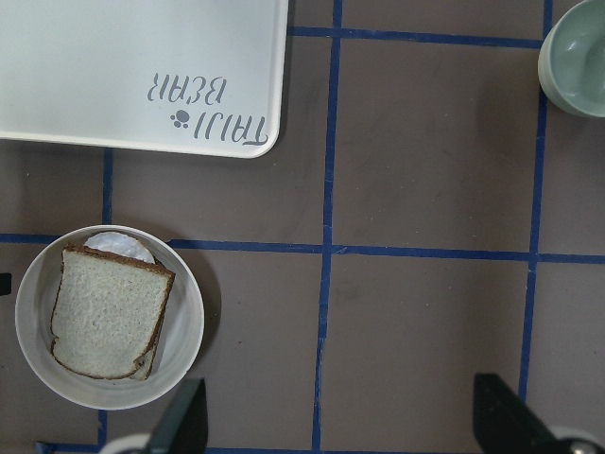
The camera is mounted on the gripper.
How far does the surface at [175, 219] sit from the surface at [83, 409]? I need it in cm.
24.3 cm
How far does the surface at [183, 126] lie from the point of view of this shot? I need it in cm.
48.1 cm
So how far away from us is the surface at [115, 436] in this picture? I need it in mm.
505 mm
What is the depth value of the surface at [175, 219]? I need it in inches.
19.3 in
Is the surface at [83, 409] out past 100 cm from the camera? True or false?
False
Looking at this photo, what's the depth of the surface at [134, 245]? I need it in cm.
46.6 cm
